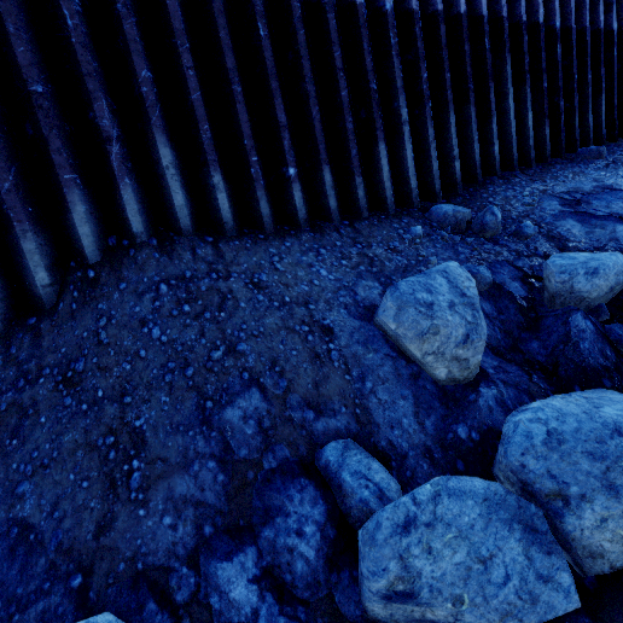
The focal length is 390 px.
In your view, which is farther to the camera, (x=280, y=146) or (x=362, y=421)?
(x=280, y=146)

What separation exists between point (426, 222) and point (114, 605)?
18.0 feet

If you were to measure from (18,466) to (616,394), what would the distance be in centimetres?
465

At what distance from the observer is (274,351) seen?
374 cm

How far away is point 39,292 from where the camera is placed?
4100 mm

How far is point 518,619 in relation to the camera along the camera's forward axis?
2.04m

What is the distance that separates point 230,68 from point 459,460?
4.89m

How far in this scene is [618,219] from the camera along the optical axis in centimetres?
523

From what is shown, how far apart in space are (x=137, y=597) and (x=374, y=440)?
2.00 m

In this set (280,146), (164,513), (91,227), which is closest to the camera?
(164,513)

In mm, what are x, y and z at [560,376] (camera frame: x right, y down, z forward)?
(2455, 637, 3619)

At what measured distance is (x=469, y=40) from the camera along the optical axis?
21.4 feet

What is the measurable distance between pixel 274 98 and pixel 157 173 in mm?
1741

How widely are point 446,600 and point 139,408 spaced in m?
2.73

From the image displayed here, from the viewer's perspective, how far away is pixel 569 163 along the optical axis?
7316 mm

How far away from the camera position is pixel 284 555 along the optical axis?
8.71 feet

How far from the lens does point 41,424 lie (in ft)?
11.1

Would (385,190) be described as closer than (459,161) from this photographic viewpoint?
Yes

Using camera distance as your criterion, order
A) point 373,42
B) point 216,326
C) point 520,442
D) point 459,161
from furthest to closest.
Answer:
1. point 459,161
2. point 373,42
3. point 216,326
4. point 520,442

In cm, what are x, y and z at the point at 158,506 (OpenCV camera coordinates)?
(-114, 147, 290)

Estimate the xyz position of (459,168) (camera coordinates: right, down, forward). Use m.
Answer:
(2.48, -2.37, 6.45)

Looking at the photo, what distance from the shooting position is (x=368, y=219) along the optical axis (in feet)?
18.6

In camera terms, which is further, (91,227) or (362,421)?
(91,227)
